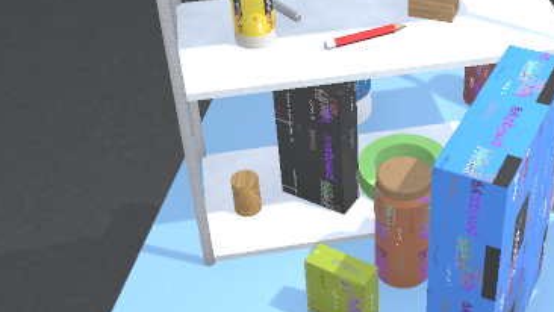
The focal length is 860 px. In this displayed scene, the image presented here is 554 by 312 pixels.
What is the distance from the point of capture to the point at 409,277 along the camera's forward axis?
0.913 m

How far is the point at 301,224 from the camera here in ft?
3.313

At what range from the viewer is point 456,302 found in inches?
28.82

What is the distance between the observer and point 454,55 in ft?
2.823

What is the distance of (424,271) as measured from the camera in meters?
0.919

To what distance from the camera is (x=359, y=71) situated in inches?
33.46

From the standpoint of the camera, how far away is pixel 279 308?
92.6 centimetres

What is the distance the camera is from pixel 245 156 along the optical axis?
3.664 feet

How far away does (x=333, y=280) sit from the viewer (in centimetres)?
85.8
